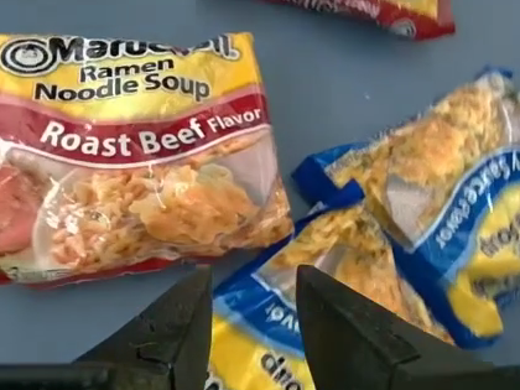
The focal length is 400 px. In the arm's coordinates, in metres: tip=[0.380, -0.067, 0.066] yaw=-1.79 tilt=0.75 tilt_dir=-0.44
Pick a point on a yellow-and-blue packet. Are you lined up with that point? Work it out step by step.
Yellow-and-blue packet: pixel (270, 344)
Where the gripper would land if it went straight down: (228, 302)
Offset right in the picture ~ 0.014 m
Offset up in the picture ~ -0.014 m
Picture right, in the arm's axes = (cos(yaw), sin(yaw)) = (cos(-1.79), sin(-1.79)) = (-0.217, -0.976)
Picture up, in the arm's axes = (-sin(yaw), cos(yaw)) = (0.976, -0.217)
Move = offset right * picture right + offset up * picture up = 0.014 * (-0.217, -0.976) + (-0.014) * (0.976, -0.217) = (-0.017, -0.011) m
Goal = tip + move = (0.380, -0.067) + (-0.017, -0.011) = (0.363, -0.078) m
Distance to move = sqrt((-0.017)**2 + (-0.011)**2) = 0.02025 m
Lined up (within 0.02 m)? 0.02025 >= 0.02, so no
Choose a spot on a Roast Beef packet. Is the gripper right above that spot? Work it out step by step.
Roast Beef packet: pixel (110, 152)
Where the gripper would land if it went straight down: (228, 302)
Offset right in the picture ~ -0.045 m
Offset up in the picture ~ 0.049 m
Picture right, in the arm's axes = (cos(yaw), sin(yaw)) = (cos(-1.79), sin(-1.79)) = (-0.217, -0.976)
Picture up, in the arm's axes = (-sin(yaw), cos(yaw)) = (0.976, -0.217)
Move = offset right * picture right + offset up * picture up = -0.045 * (-0.217, -0.976) + 0.049 * (0.976, -0.217) = (0.058, 0.033) m
Goal = tip + move = (0.380, -0.067) + (0.058, 0.033) = (0.438, -0.034) m
Distance to move = sqrt(0.058**2 + 0.033**2) = 0.067 m
Lined up (within 0.02 m)? 0.067 >= 0.02, so no
